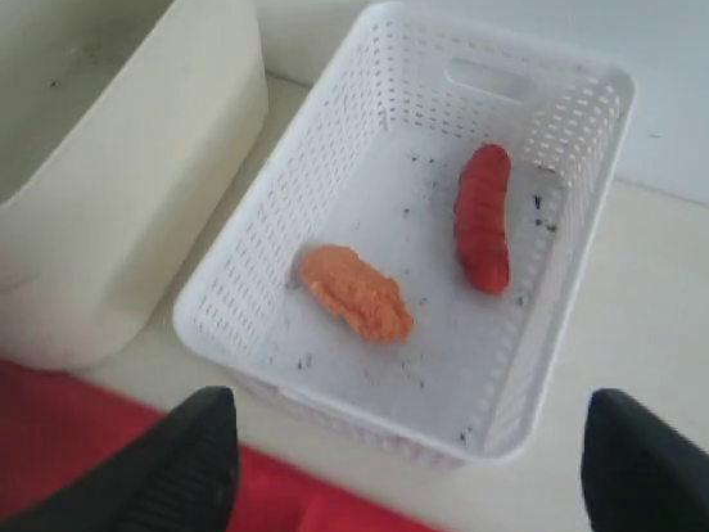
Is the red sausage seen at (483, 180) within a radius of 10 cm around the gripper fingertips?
No.
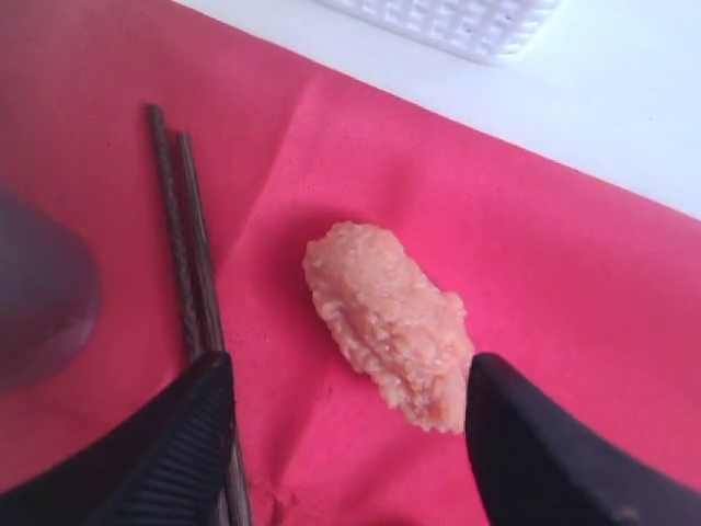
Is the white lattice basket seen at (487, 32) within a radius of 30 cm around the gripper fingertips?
Yes.
